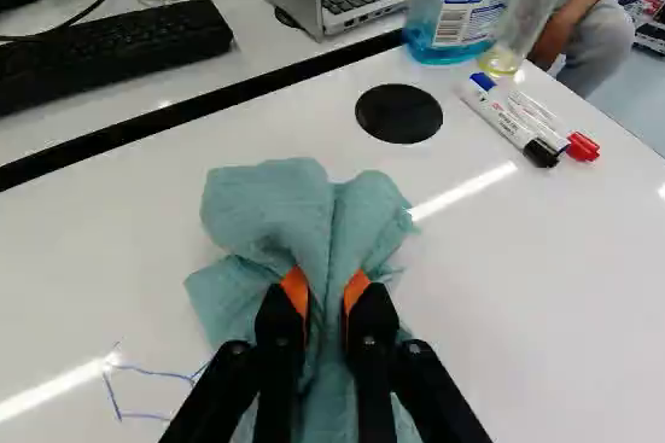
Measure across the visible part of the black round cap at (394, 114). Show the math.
True size ≈ 9.0 cm
Edges: (355, 114), (442, 114)
Size in the image = 442 − 355 = 87 px
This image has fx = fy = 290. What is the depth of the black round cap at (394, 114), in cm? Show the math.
Distance from the camera = focal length × true size ÷ size in the image = 290 × 9.0 ÷ 87 = 30.0 cm
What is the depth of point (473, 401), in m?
0.178
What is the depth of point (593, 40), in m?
0.812
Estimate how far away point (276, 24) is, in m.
0.374
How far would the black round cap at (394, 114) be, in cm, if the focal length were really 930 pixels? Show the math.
Distance from the camera = focal length × true size ÷ size in the image = 930 × 9.0 ÷ 87 = 96.2 cm
